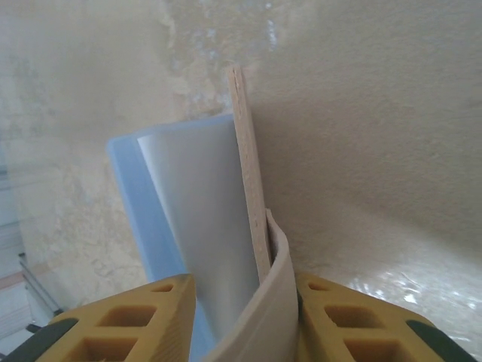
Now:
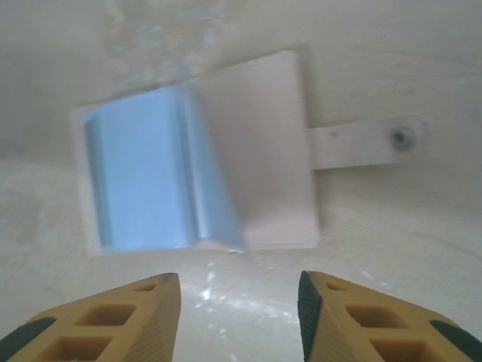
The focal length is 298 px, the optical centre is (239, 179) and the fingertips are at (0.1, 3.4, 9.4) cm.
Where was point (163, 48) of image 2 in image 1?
[220, 58]
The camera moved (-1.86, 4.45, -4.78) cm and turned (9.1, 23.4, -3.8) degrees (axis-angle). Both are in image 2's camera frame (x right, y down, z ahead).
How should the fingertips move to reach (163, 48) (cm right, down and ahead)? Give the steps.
Same point in image 1: (220, 58)
Lens distortion: small
With the camera's turn undone = (220, 58) rotated by (-9.1, -23.4, 3.8) degrees = (99, 95)
Shift in x = 99 - 163 = -64 px
Pixels from centre = 99 - 239 = -140 px
Depth = (focal length × move right - pixels from centre × move ahead) / shift = (298 × (-1.86) - (-140) × (-4.78)) / (-64) = (-554.28 - 669.2) / (-64) = -1223.48 / (-64) = 19.1 cm
Right of the camera = (x - centre x) × depth / focal length = (163 - 239) × 19.1 / 298 = -4.9 cm
Down from the camera = (y - centre y) × depth / focal length = (48 - 179) × 19.1 / 298 = -8.4 cm
From the fingertips = (right, down, depth) - fingertips = (-4.9, -8.4, 19.1) - (0.1, 3.4, 9.4) = (-5.0, -11.8, 9.7) cm
Between the fingers? no
